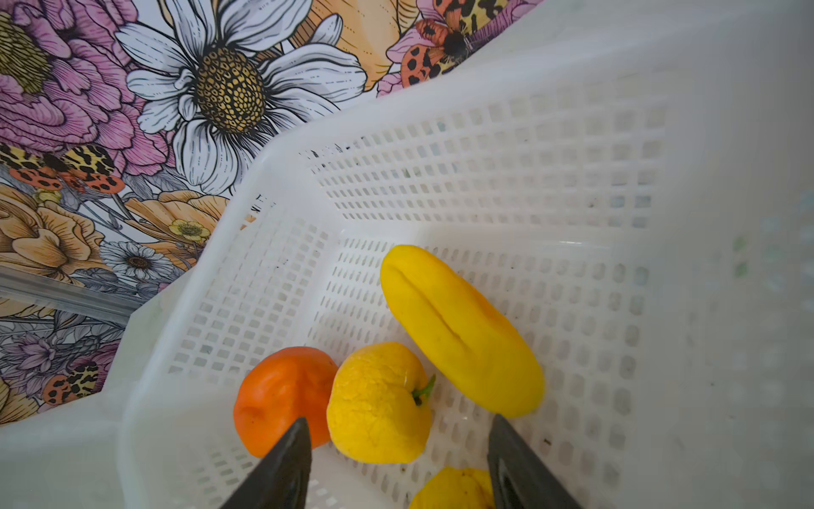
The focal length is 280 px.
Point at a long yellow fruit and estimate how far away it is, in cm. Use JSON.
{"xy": [462, 333], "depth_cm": 15.0}
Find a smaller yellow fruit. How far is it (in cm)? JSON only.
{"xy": [380, 418], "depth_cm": 14.8}
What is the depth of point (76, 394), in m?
0.600
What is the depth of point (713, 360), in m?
0.131
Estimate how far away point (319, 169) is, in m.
0.263
